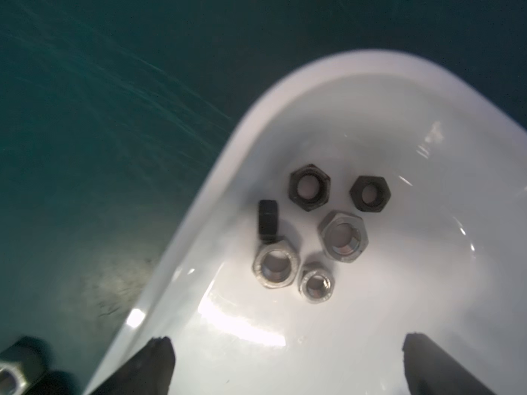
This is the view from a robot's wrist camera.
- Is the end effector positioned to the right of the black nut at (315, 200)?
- nope
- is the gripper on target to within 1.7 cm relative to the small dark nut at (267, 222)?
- nope
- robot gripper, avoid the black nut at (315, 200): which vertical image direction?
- down
